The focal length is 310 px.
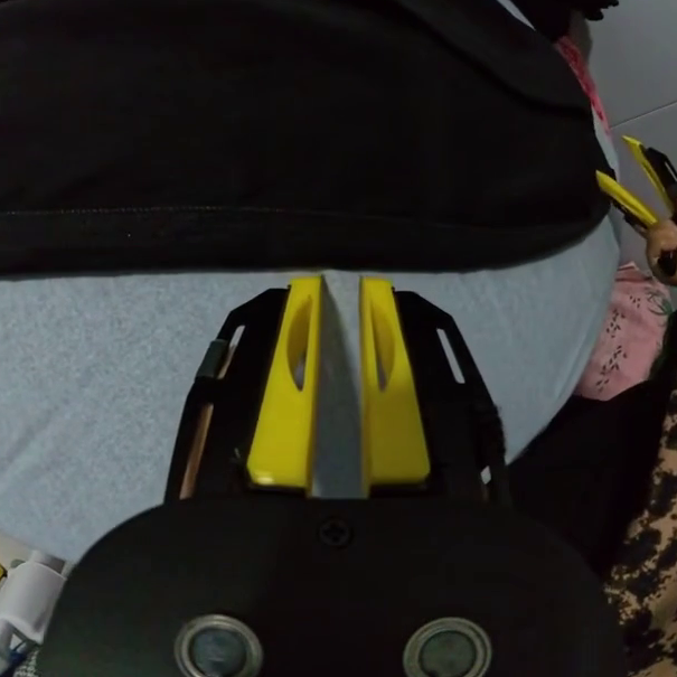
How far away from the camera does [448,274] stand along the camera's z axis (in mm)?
191

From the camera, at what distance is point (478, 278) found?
20.1cm

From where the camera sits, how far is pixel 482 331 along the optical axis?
20.3cm

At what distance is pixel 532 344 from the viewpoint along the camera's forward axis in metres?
0.230

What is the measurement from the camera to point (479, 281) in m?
0.201

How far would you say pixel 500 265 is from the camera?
0.688 feet
